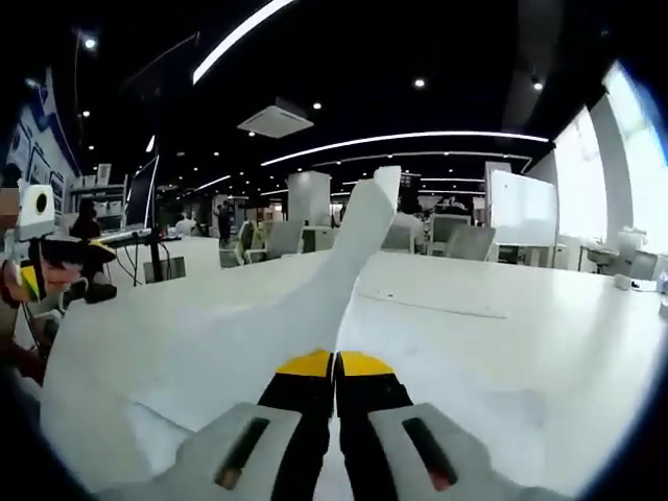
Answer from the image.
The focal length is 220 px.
Estimate how far from the lens pixel [442, 191] is. Use centimetres. -> 481.0 centimeters.
At what distance from the camera does pixel [244, 272] appear in centimetres? -> 61.8 centimeters.
Please compute the straight-line distance between pixel [447, 238] and pixel [244, 272]. Use centimetres. -> 204.8 centimeters.
What is the distance between pixel [487, 358] and pixel [396, 154], measured point to point in centimetres? -> 529.2 centimeters.
Verify: pixel [487, 358] has smaller depth from the camera than pixel [458, 271]. -> Yes.
Identify whichever of pixel [447, 238] and pixel [396, 154] lies farther from the camera. -> Pixel [396, 154].
i need the depth for pixel [491, 307]
Use centimetres. -> 33.3 centimeters.
How long would a straight line from pixel [458, 271] to pixel [442, 191] be in centimetres? -> 501.3 centimeters.
